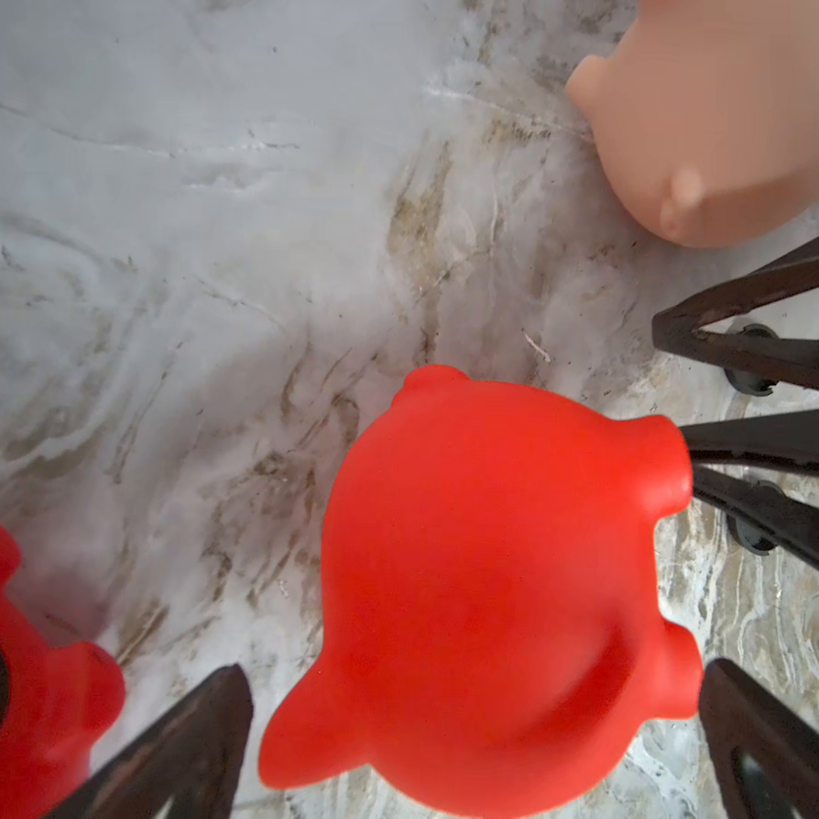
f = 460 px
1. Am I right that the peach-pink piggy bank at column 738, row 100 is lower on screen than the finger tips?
No.
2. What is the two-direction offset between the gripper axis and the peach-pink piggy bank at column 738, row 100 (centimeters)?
You'd move 8.5 cm to the right and 10.9 cm up.
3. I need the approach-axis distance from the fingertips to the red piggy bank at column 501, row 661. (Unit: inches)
0.3 in in the pointing direction.
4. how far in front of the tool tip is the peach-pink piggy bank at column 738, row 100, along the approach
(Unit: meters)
0.117 m forward.
